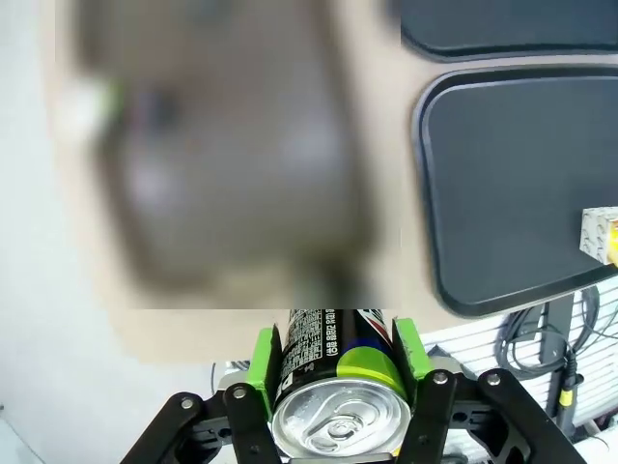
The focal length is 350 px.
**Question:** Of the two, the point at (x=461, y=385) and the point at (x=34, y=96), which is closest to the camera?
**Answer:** the point at (x=461, y=385)

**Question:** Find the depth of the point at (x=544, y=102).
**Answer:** ~29.6 centimeters

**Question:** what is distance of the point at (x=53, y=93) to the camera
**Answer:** ~33.8 centimeters

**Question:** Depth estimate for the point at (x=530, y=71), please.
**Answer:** ~28.8 centimeters

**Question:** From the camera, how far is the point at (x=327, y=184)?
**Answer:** ~34.4 centimeters

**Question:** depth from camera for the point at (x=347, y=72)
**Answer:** ~31.1 centimeters

